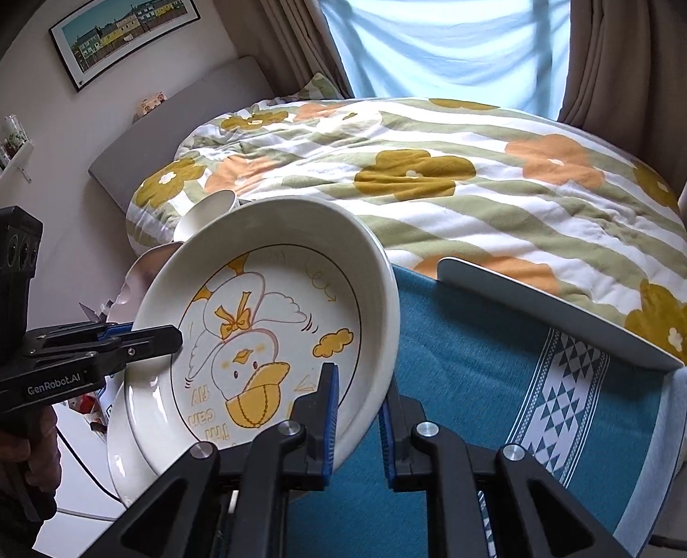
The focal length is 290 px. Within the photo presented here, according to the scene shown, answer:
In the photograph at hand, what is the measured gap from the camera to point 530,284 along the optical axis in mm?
392

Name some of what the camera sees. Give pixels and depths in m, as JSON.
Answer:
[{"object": "flowered quilt", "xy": [447, 171], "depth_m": 0.609}, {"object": "white duck plate", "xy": [270, 329], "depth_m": 0.147}, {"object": "tray table", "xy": [554, 305], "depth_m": 0.176}]

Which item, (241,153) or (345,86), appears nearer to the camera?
(241,153)

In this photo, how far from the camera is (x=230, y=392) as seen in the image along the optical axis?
13.6 centimetres

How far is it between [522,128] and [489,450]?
883 mm

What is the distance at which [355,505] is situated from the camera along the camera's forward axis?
15.5cm

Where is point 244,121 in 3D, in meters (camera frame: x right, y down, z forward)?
(-0.438, -0.701, 1.067)

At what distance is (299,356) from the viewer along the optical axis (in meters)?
0.133

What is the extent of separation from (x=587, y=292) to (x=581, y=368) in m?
0.299

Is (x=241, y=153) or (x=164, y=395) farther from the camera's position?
(x=241, y=153)

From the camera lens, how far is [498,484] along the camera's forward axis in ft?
0.180

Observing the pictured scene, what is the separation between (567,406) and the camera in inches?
5.80

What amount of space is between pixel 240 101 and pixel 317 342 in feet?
4.980

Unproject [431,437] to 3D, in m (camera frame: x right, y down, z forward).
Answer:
(0.025, 0.045, 0.070)

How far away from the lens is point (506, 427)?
6.21 inches

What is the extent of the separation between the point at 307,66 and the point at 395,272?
1.463 m

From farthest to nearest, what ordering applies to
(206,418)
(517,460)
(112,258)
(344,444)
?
(112,258) > (206,418) > (344,444) > (517,460)

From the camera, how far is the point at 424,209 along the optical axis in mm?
527
